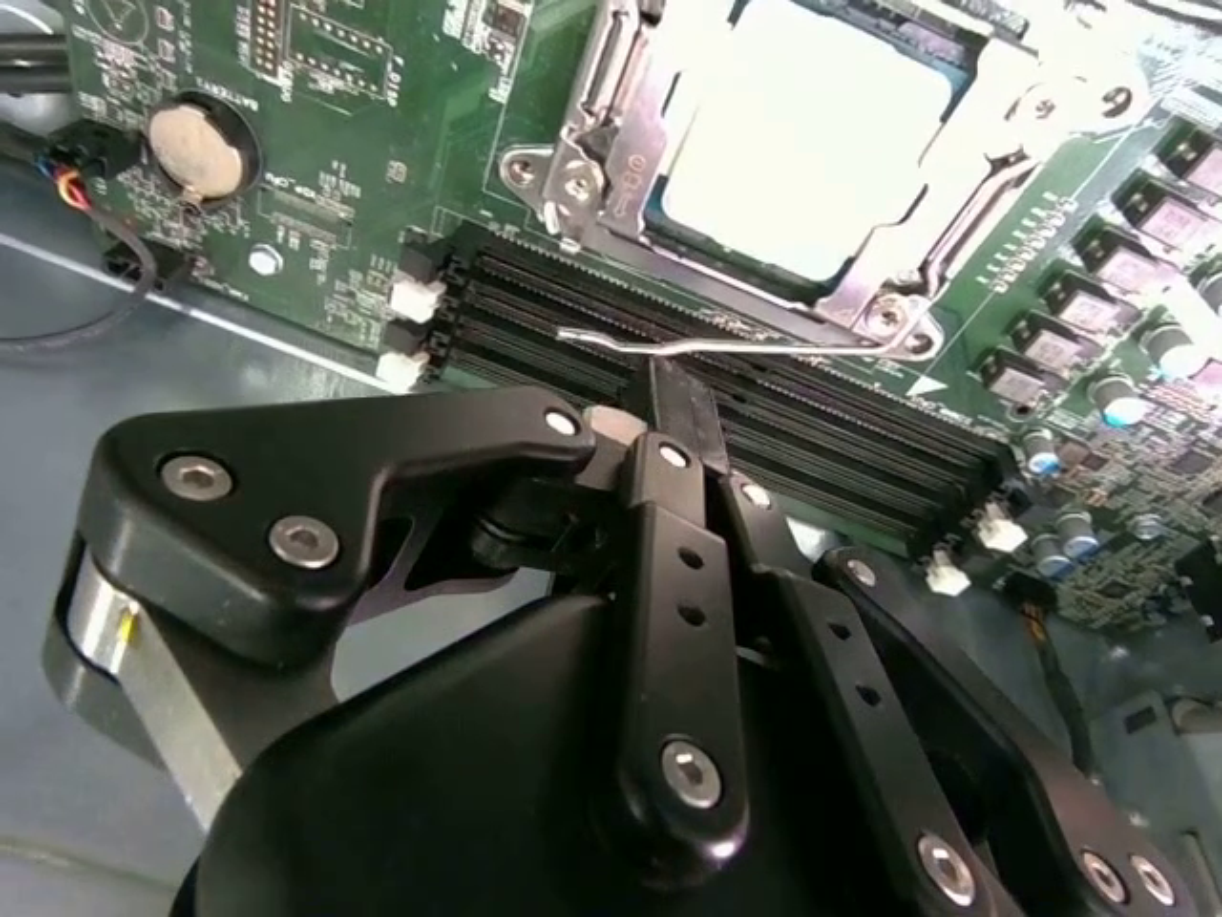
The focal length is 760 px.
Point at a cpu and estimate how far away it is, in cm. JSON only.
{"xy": [812, 136], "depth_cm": 13.9}
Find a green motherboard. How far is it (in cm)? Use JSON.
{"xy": [342, 115], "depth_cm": 15.8}
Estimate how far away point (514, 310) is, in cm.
18.0
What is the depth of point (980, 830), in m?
0.09
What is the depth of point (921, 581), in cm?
21.8
